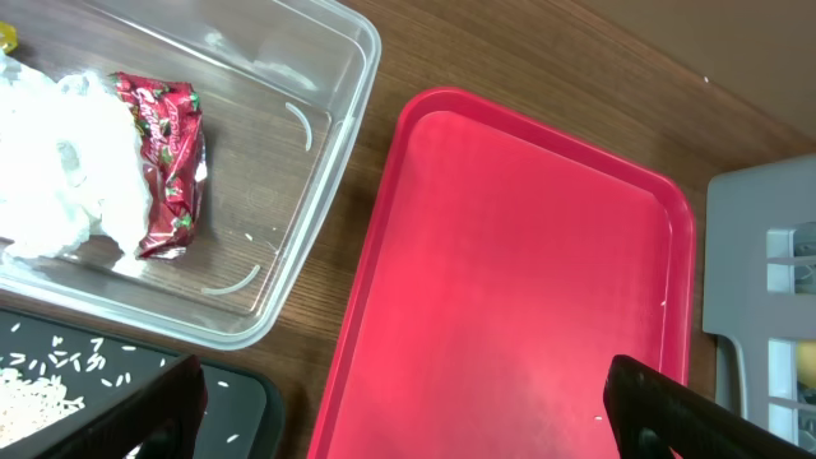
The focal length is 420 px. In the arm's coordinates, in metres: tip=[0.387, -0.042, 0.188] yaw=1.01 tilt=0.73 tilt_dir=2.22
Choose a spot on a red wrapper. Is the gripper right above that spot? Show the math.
Red wrapper: at (162, 102)
Spot straight below the gripper: (318, 339)
Gap right in the image ≈ -0.105 m
Gap up in the image ≈ 0.143 m
Image right, in the arm's axes = (cos(yaw), sin(yaw)) = (cos(1.01), sin(1.01)) = (0.532, 0.847)
Image up, in the arm's axes = (-sin(yaw), cos(yaw)) = (-0.847, 0.532)
Move = gap right × image right + gap up × image up = -0.105 × (0.532, 0.847) + 0.143 × (-0.847, 0.532) = (-0.177, -0.013) m
New position = tip + move = (0.387, -0.042) + (-0.177, -0.013) = (0.210, -0.055) m
Length of the move = √((-0.177)² + (-0.013)²) = 0.177 m
Lined up (within 0.02 m)? 0.177 ≥ 0.02, so no
